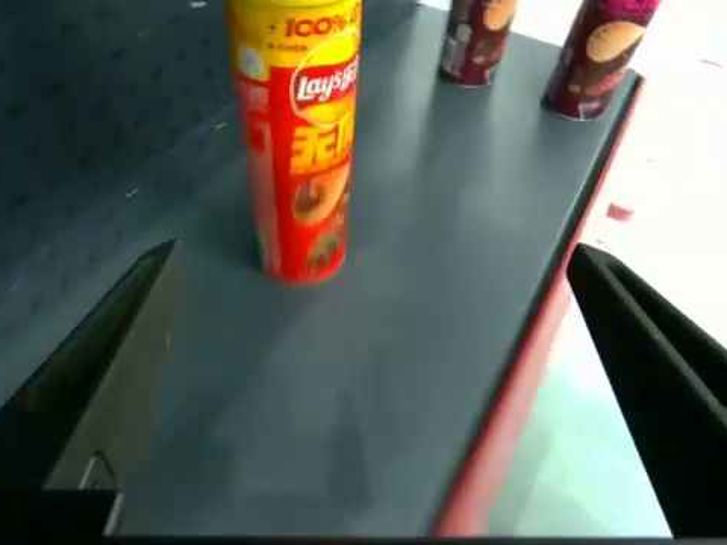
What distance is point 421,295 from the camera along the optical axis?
37.4cm

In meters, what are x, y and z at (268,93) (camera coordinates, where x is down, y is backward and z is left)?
(-0.093, -0.257, 0.049)

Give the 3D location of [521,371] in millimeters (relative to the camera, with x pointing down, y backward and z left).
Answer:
(68, -342, -107)

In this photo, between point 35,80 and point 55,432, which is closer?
point 55,432

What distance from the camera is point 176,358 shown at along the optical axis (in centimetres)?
33.1

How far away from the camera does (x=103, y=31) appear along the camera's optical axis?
0.301 metres

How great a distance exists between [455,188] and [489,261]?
3.45 inches

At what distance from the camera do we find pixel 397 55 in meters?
0.608

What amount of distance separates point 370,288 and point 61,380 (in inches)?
11.86

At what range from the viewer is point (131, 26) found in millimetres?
317

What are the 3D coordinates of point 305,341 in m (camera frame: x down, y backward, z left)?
(0.048, -0.344, 0.041)

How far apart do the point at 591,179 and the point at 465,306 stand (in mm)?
209

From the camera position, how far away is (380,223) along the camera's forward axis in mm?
421

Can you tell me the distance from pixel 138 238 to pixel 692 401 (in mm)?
390

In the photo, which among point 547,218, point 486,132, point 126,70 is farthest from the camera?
point 486,132

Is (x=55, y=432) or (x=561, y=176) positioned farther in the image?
(x=561, y=176)

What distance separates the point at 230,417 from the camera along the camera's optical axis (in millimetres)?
307

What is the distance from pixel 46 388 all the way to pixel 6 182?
10.67 inches

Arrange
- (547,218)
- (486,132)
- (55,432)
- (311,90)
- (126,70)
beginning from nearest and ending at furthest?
(55,432), (311,90), (126,70), (547,218), (486,132)

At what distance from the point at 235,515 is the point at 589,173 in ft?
1.374

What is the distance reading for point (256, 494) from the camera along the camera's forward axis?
0.279 metres

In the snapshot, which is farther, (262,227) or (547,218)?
(547,218)

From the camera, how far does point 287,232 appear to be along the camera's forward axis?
333mm
